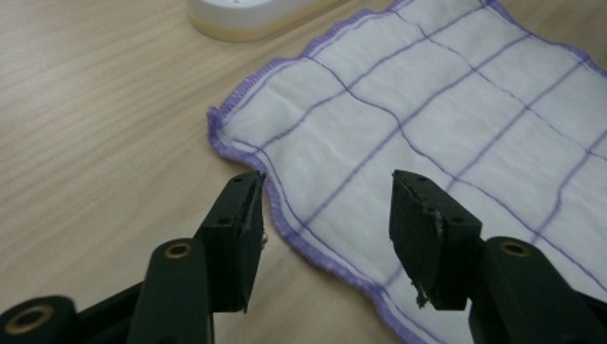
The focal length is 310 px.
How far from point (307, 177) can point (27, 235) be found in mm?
123

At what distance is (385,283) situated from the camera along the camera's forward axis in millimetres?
136

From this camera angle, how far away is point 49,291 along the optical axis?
0.390 feet

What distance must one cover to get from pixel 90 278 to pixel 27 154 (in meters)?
0.074

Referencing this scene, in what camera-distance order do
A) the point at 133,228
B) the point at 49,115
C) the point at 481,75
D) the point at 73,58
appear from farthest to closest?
the point at 481,75
the point at 73,58
the point at 49,115
the point at 133,228

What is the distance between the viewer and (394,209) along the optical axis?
0.309ft

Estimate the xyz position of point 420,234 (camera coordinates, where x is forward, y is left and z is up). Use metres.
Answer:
(0.079, -0.029, -0.016)

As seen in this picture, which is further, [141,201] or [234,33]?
[234,33]

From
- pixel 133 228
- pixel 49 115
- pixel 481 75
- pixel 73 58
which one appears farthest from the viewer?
pixel 481 75

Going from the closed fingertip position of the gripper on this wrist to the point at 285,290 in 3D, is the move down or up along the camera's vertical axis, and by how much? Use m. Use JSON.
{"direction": "down", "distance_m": 0.042}

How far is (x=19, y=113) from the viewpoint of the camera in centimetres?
15.8

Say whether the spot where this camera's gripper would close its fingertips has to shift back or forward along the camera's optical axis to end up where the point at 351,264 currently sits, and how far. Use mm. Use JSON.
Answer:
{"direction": "forward", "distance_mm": 25}

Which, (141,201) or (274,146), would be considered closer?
(141,201)

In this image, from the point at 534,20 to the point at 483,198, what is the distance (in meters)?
0.203

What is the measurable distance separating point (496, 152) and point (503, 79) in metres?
0.070

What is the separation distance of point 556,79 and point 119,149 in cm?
29.2

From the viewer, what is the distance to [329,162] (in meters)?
0.165

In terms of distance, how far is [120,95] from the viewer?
17.2cm

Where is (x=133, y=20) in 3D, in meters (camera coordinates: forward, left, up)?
(0.206, 0.113, 0.101)

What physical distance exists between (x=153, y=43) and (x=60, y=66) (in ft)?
0.173

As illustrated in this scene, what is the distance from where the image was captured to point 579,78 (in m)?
0.231

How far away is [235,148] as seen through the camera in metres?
0.162

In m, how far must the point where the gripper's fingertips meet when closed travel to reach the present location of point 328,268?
0.041

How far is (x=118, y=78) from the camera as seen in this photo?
17.8 cm

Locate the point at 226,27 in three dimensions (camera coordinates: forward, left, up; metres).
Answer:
(0.197, 0.049, 0.092)

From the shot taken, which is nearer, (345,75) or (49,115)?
(49,115)

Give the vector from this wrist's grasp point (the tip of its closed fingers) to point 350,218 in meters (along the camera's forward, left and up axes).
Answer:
(0.036, -0.013, -0.015)
